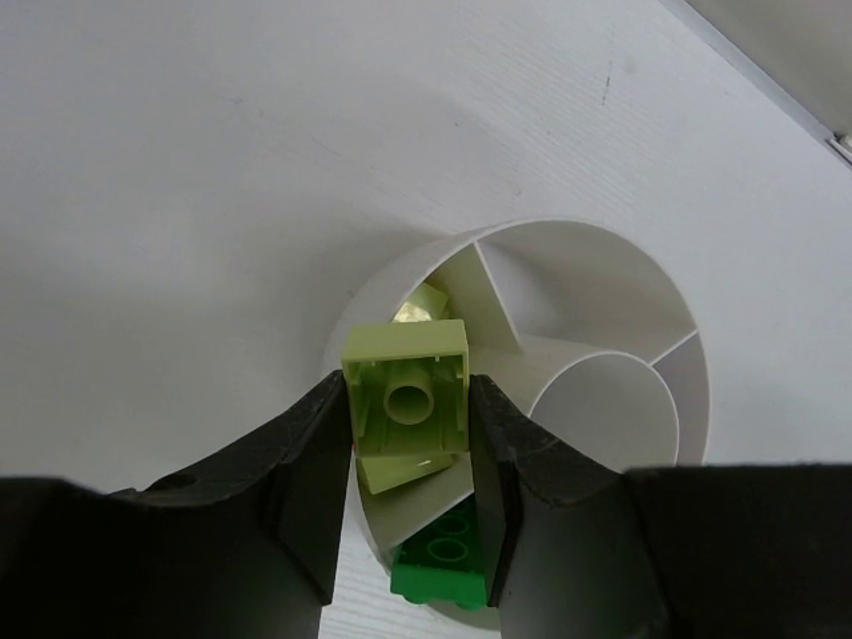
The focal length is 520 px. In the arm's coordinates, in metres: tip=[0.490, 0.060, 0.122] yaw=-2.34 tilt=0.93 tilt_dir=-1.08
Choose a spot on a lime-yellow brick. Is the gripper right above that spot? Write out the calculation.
Lime-yellow brick: pixel (405, 381)
Where the gripper would land: (409, 383)
Offset right in the image ≈ -0.006 m
Offset up in the image ≈ 0.003 m
Image right, in the arm's axes = (cos(yaw), sin(yaw)) = (cos(-2.34), sin(-2.34)) = (-0.696, -0.718)
Image up, in the arm's axes = (-sin(yaw), cos(yaw)) = (0.718, -0.696)
Move = offset right · image right + offset up · image up = -0.006 · (-0.696, -0.718) + 0.003 · (0.718, -0.696) = (0.006, 0.002) m
Target = tip + move = (0.490, 0.060) + (0.006, 0.002) = (0.496, 0.062) m
Distance to move = √(0.006² + 0.002²) = 0.006 m
Lined up (within 0.02 m)? 0.006 < 0.02, so yes
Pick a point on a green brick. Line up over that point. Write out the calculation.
Green brick: pixel (446, 566)
Where the gripper would land: (409, 383)
Offset right in the image ≈ 0.011 m
Offset up in the image ≈ -0.055 m
Image right, in the arm's axes = (cos(yaw), sin(yaw)) = (cos(-2.34), sin(-2.34)) = (-0.696, -0.718)
Image up, in the arm's axes = (-sin(yaw), cos(yaw)) = (0.718, -0.696)
Move = offset right · image right + offset up · image up = 0.011 · (-0.696, -0.718) + (-0.055) · (0.718, -0.696) = (-0.047, 0.030) m
Target = tip + move = (0.490, 0.060) + (-0.047, 0.030) = (0.443, 0.090) m
Distance to move = √((-0.047)² + 0.030²) = 0.056 m
Lined up already (within 0.02 m)? 0.056 ≥ 0.02, so no
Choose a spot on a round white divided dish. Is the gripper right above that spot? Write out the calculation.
Round white divided dish: pixel (606, 253)
Where the gripper would land: (409, 383)
Offset right in the image ≈ 0.087 m
Offset up in the image ≈ 0.042 m
Image right, in the arm's axes = (cos(yaw), sin(yaw)) = (cos(-2.34), sin(-2.34)) = (-0.696, -0.718)
Image up, in the arm's axes = (-sin(yaw), cos(yaw)) = (0.718, -0.696)
Move = offset right · image right + offset up · image up = 0.087 · (-0.696, -0.718) + 0.042 · (0.718, -0.696) = (-0.030, -0.092) m
Target = tip + move = (0.490, 0.060) + (-0.030, -0.092) = (0.460, -0.032) m
Distance to move = √((-0.030)² + (-0.092)²) = 0.097 m
Lined up (within 0.02 m)? 0.097 ≥ 0.02, so no
